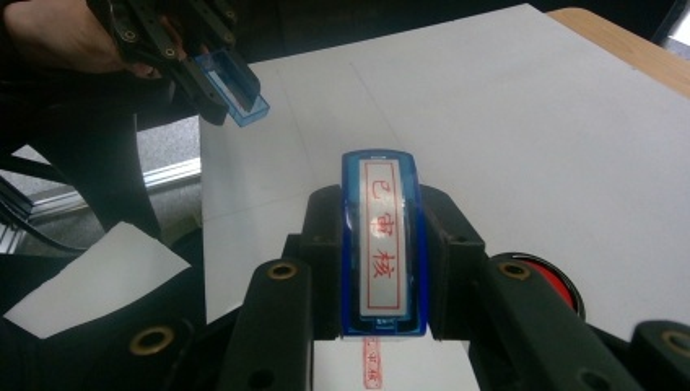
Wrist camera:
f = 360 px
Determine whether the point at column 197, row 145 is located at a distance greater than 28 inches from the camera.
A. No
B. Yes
B. Yes
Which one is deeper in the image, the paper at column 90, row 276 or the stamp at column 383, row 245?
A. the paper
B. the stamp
A. the paper
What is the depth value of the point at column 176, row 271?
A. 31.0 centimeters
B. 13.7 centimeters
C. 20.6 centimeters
A. 31.0 centimeters
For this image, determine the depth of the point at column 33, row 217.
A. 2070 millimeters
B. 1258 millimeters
B. 1258 millimeters
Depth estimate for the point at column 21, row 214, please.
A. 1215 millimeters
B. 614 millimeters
A. 1215 millimeters
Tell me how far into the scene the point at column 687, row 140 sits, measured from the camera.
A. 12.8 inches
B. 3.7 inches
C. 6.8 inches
A. 12.8 inches
